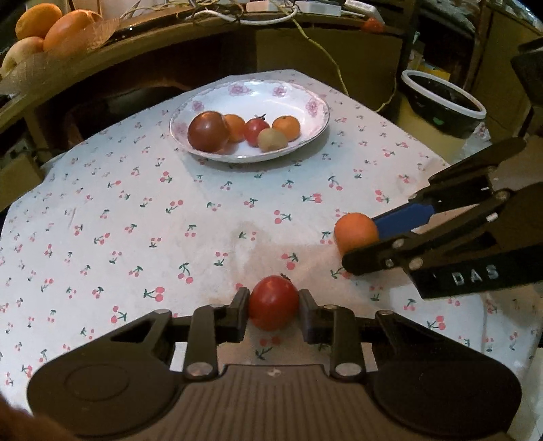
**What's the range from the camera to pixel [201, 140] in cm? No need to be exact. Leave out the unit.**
21

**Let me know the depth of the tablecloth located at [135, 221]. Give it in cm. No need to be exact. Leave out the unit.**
21

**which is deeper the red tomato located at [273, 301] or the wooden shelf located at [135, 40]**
wooden shelf

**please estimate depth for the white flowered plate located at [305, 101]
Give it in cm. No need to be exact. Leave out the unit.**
28

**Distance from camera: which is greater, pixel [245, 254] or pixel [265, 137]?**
pixel [265, 137]

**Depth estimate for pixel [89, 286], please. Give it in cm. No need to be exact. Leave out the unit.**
17

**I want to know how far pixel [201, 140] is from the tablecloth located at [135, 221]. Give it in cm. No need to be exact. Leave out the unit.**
10

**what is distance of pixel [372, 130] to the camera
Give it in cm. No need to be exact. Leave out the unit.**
29

